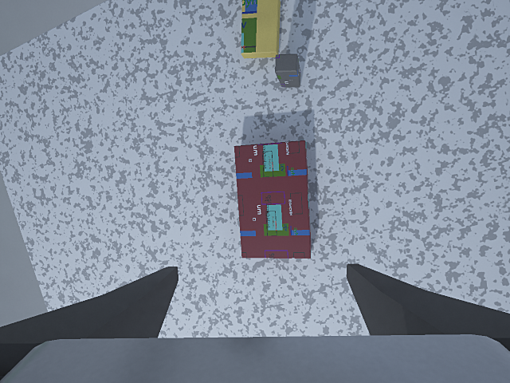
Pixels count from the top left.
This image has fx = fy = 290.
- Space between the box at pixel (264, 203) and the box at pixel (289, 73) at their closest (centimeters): 5
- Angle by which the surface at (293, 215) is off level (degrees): 0
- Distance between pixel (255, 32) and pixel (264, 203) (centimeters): 16
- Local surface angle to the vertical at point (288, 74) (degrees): 2
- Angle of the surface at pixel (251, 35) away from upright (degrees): 90
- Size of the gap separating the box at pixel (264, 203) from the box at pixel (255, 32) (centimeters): 8
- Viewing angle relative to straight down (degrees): 13
